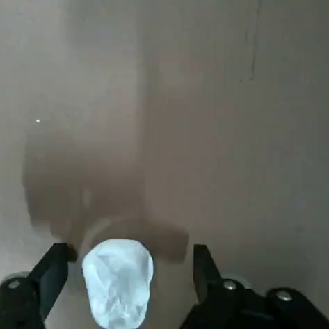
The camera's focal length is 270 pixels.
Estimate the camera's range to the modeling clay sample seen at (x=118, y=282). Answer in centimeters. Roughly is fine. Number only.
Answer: 14
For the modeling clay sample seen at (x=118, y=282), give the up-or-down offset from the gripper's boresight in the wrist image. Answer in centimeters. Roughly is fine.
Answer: down by 1
